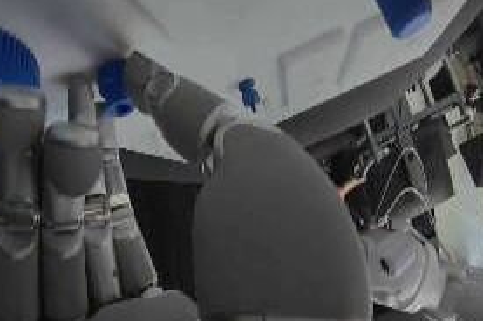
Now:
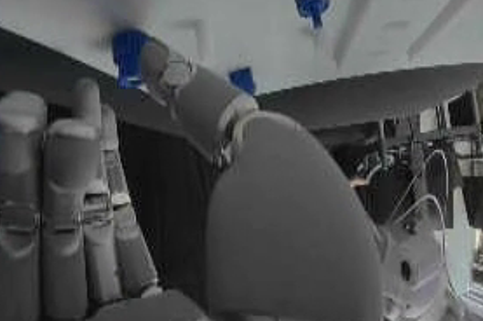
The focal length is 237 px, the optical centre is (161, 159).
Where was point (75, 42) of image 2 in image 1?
[120, 140]
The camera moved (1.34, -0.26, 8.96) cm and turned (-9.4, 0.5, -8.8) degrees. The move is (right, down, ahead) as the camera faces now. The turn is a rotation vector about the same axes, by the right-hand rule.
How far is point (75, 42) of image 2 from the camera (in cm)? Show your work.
In image 1: (120, 140)
Lens distortion: too large to triangulate
Depth by eye ≈ 12.1 cm
